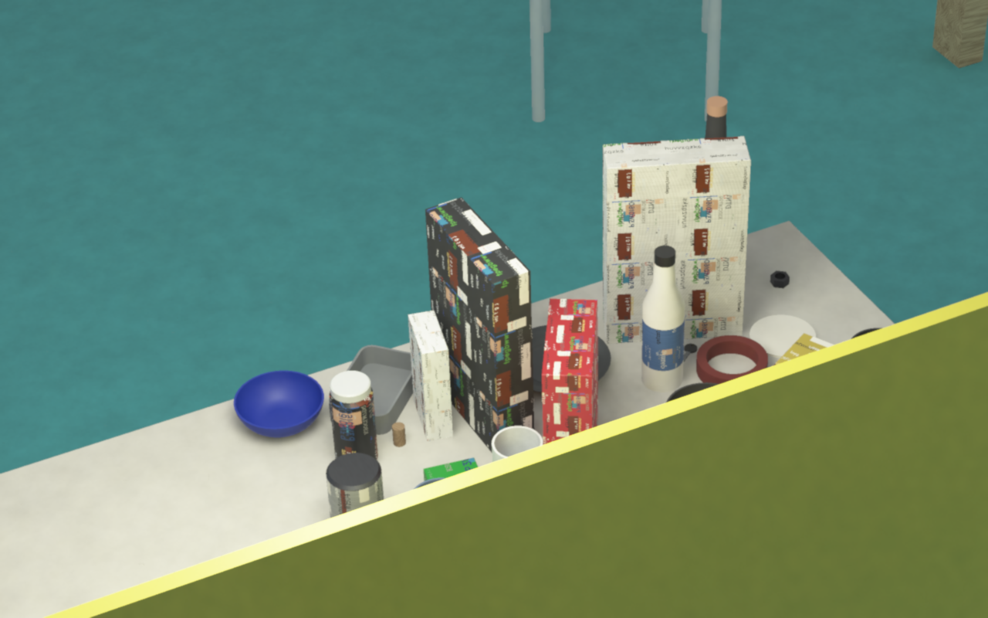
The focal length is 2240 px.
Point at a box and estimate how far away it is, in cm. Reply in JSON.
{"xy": [570, 368], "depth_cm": 295.0}
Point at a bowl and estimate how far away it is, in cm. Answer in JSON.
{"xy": [279, 402], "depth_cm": 324.1}
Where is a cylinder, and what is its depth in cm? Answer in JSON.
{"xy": [398, 434], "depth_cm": 315.1}
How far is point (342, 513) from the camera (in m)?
2.97
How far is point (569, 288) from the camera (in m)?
4.47
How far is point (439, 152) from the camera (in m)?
4.86
